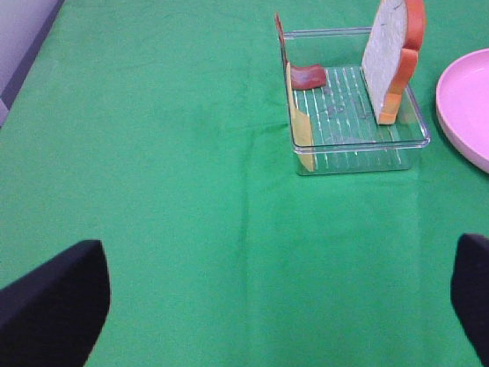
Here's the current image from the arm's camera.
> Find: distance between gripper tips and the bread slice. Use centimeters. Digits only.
36.4
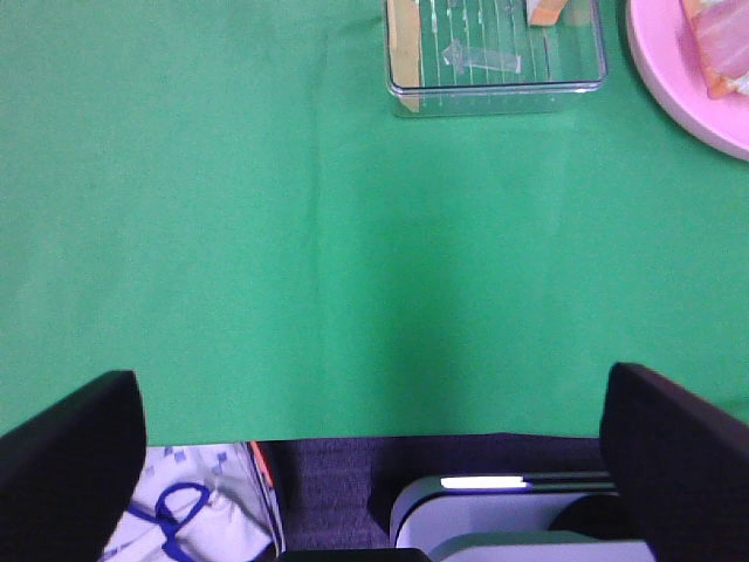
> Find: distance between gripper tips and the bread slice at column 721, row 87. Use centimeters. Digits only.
37.5
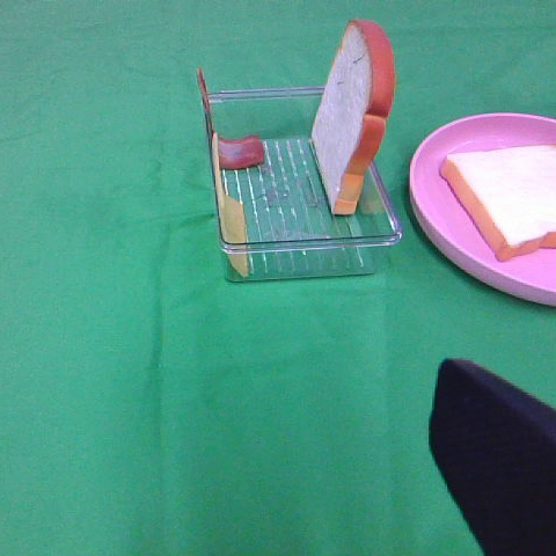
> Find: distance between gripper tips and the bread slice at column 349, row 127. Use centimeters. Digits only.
36.6
